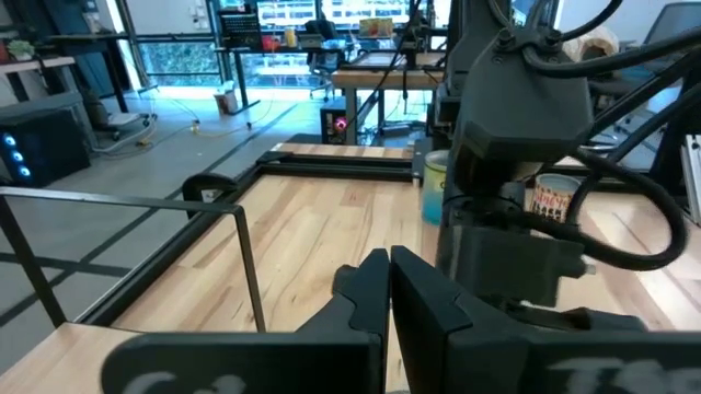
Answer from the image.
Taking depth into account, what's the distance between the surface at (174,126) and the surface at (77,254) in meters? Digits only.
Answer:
2.31
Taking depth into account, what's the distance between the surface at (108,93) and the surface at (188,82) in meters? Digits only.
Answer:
0.90
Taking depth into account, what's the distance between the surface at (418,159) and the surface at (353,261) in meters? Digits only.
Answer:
0.32
